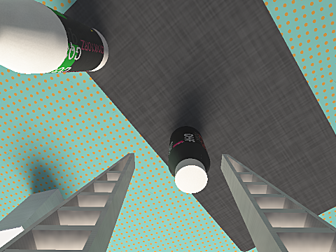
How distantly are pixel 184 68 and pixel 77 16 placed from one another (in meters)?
0.138

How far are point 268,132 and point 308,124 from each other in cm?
5.3

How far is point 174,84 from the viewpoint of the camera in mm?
236

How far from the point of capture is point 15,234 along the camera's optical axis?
0.227 meters

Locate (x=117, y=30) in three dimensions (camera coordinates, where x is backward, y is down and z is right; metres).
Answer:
(-0.220, -0.114, -0.060)

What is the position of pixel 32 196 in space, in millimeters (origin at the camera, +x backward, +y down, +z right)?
(-286, 108, -206)

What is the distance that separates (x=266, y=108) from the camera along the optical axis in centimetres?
23.9

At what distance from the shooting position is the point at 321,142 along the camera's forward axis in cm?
25.0

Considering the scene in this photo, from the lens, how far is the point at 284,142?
0.829ft

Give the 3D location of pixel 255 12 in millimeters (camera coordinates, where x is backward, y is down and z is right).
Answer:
(-207, -129, 100)

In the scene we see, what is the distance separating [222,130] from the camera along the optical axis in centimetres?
25.1

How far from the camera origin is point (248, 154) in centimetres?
26.0

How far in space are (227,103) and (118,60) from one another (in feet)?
0.489

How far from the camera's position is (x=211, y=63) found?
226mm

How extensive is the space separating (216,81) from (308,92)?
0.393ft

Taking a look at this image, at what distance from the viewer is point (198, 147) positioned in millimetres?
190
